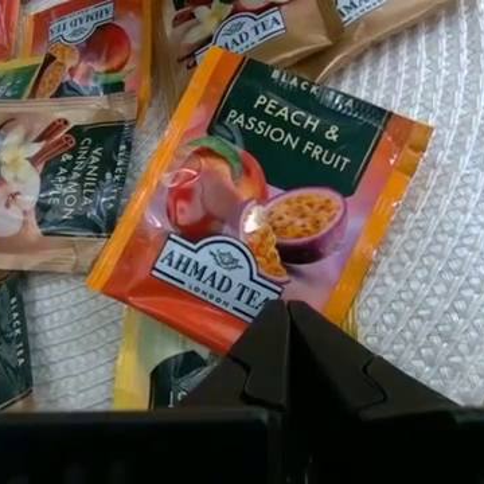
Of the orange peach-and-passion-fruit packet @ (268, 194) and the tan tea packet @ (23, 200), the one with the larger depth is the tan tea packet.
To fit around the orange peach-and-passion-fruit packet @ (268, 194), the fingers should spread 6.1 centimetres.
